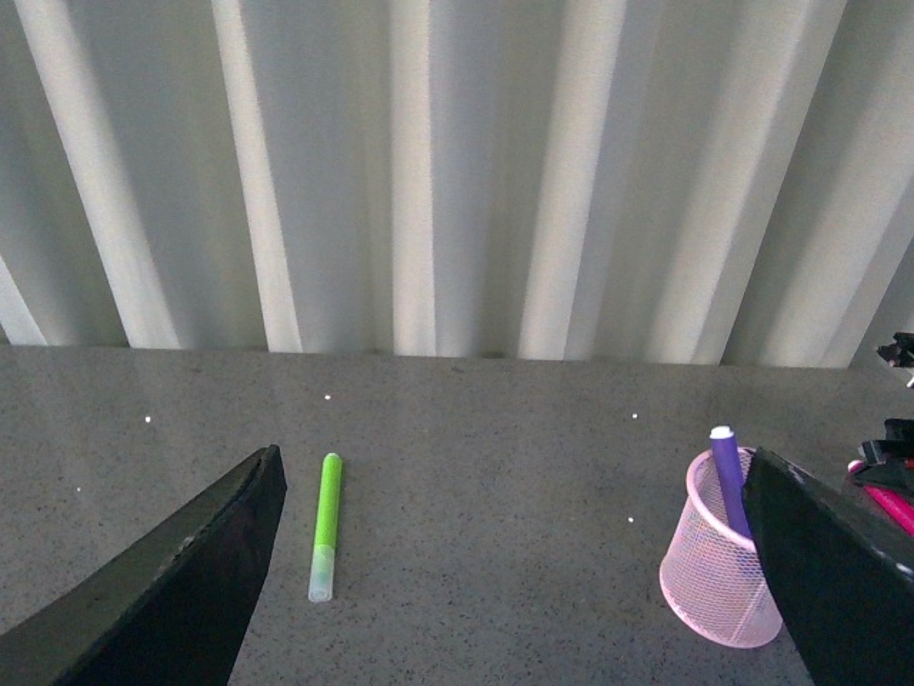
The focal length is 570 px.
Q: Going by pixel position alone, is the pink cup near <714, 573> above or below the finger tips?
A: below
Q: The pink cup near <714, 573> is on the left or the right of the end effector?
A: right
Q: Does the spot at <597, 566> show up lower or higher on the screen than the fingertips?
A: lower
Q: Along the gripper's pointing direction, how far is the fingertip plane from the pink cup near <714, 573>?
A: 6.2 inches
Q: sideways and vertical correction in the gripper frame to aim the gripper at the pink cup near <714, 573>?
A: 6.0 inches to the right, then 8.9 inches down
